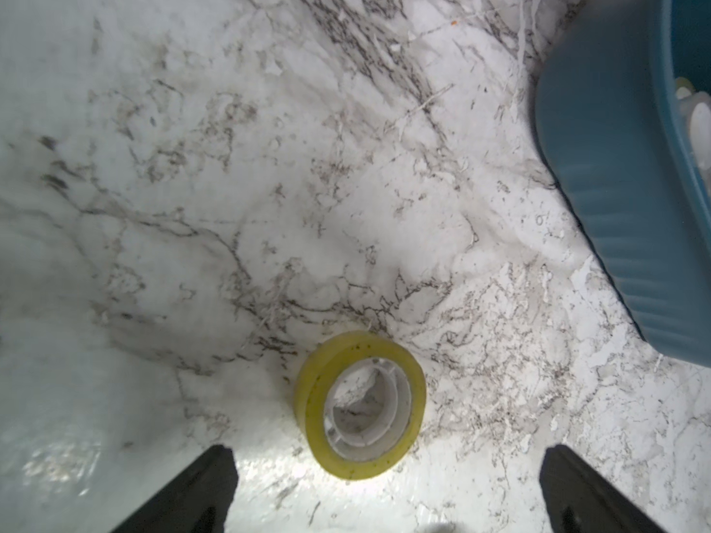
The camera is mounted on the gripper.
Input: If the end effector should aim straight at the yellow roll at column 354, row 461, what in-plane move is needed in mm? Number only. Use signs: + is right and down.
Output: [-10, 18]
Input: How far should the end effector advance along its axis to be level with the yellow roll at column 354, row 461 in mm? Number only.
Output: 13
